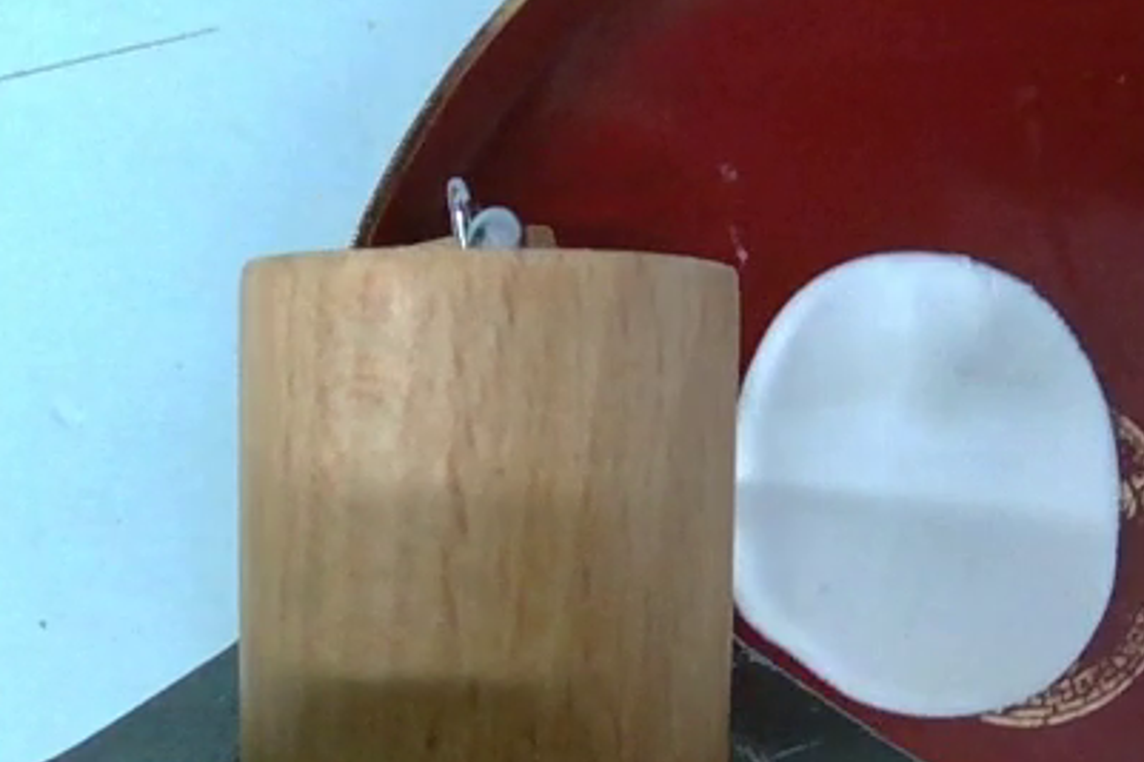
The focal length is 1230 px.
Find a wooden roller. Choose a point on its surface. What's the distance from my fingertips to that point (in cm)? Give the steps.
Where the fingertips would meet: pixel (488, 575), depth ≈ 14.9 cm
Wooden roller: pixel (486, 392), depth ≈ 7.7 cm
Ahead = object depth - fingertip depth = 7.7 - 14.9 = -7.2 cm
Right of the fingertips ≈ 0.0 cm
Down from the fingertips ≈ -2.0 cm
Distance = √(ahead² + right² + down²) = √((-7.2)² + 0.0² + (-2.0)²) = 7.5 cm
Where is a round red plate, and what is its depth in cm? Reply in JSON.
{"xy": [931, 29], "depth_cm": 24.7}
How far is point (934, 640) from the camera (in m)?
0.242
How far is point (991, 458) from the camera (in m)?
0.243
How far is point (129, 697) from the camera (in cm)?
22.8
